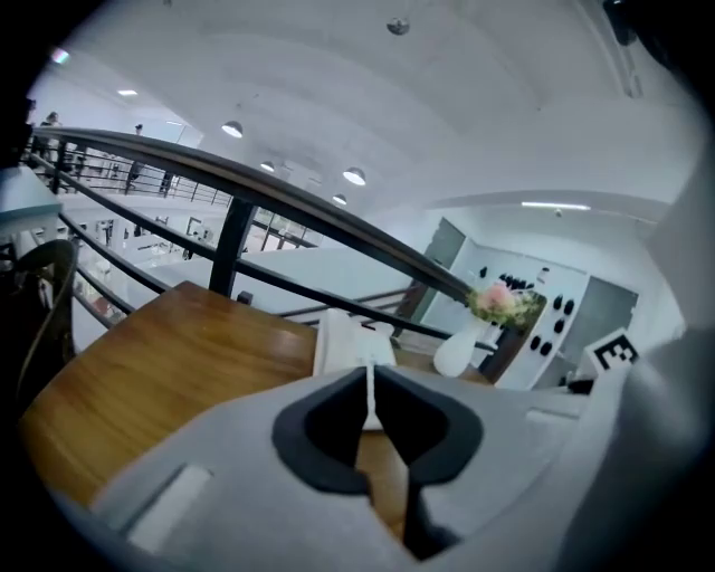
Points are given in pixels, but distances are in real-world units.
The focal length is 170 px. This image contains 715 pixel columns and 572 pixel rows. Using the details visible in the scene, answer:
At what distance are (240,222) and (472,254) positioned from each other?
17.587 feet

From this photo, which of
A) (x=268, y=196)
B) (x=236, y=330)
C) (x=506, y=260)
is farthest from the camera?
(x=506, y=260)

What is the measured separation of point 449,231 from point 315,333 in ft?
15.02

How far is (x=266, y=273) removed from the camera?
50.6cm

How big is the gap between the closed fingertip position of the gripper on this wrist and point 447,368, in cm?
51.9

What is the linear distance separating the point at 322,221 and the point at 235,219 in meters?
0.26

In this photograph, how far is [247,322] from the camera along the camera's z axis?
1.208 ft

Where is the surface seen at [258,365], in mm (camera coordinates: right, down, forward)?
(-198, 157, 277)

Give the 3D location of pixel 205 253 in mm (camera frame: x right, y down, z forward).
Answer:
(-486, -98, 408)

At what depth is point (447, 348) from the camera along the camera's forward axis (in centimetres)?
50.5

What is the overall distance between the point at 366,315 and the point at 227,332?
18.54 inches

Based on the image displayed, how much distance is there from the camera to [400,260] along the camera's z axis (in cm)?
60.0

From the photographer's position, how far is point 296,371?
1.038 feet

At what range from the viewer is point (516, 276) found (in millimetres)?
3066

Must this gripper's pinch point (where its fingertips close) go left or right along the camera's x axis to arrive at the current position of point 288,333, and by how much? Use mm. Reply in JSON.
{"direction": "left", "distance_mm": 202}

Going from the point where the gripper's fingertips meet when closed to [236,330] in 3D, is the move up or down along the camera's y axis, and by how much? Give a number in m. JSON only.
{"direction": "down", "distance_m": 0.050}

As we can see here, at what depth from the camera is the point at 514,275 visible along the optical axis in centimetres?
312.5

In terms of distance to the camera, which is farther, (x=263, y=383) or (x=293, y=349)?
(x=293, y=349)

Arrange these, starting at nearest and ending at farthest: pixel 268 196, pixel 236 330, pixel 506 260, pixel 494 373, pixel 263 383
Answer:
pixel 263 383
pixel 236 330
pixel 268 196
pixel 494 373
pixel 506 260

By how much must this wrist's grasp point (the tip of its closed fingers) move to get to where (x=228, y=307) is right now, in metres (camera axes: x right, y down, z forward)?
(-0.356, 0.007, 0.263)

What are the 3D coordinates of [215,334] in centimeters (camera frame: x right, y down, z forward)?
(-30.1, 10.3, 27.5)

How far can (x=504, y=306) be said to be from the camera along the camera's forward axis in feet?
1.27

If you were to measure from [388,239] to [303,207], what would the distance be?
291 millimetres

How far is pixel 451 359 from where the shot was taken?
1.589 ft

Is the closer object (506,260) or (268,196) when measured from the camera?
(268,196)

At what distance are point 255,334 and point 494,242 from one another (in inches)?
200.44

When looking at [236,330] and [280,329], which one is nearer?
[236,330]
